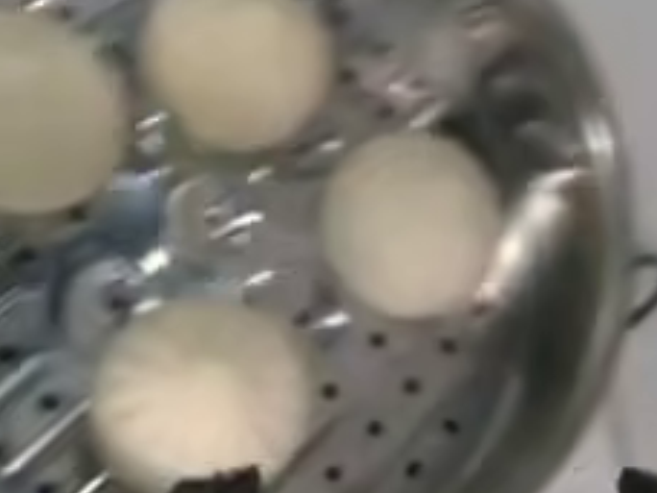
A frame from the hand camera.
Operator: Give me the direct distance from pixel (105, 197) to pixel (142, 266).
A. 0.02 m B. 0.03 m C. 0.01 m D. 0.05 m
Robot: B.
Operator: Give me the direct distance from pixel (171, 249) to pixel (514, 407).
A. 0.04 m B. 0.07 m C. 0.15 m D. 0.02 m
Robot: C.
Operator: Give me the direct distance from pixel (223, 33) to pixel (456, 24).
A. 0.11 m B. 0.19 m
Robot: A.
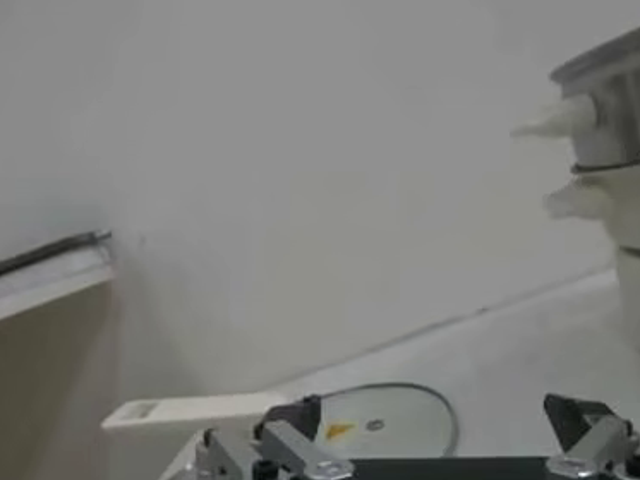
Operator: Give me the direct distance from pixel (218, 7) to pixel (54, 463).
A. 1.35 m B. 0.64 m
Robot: B.
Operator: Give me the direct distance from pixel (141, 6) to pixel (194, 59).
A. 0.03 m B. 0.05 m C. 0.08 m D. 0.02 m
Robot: C.
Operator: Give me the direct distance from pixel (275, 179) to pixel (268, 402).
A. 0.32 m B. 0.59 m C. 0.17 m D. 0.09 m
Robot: A.
